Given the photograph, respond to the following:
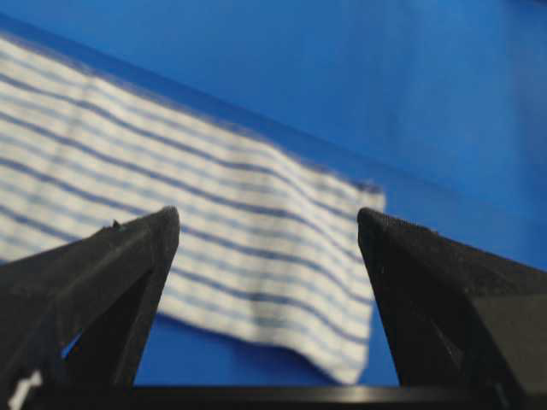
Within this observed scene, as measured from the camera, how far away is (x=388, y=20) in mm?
472

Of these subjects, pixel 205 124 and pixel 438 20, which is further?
pixel 438 20

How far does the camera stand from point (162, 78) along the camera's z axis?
1.169 feet

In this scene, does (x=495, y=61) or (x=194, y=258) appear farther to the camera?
(x=495, y=61)

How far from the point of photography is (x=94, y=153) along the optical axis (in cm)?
31.1

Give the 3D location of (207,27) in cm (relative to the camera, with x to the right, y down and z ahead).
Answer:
(-4.1, -12.6, 39.2)

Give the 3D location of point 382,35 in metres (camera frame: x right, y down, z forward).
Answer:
(0.100, -0.141, 0.460)

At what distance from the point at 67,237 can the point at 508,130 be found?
363 millimetres

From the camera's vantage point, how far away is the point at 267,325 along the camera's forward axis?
0.299 meters

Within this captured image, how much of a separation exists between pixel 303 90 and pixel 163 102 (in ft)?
0.354

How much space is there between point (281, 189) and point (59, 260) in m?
0.233

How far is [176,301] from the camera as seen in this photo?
287 mm

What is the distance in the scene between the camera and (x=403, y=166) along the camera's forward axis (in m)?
0.395

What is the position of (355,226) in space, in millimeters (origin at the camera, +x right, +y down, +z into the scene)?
(58, 16, 349)

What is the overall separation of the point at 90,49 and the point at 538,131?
0.372 metres

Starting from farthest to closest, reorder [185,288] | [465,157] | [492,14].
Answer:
1. [492,14]
2. [465,157]
3. [185,288]

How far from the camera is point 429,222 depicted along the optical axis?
37.8cm

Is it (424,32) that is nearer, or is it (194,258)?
(194,258)

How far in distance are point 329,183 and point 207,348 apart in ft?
0.449

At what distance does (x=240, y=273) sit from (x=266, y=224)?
3.5 centimetres

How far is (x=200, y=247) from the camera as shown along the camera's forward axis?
30.6cm

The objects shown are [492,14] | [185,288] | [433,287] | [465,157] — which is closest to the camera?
[433,287]

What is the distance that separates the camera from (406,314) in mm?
134
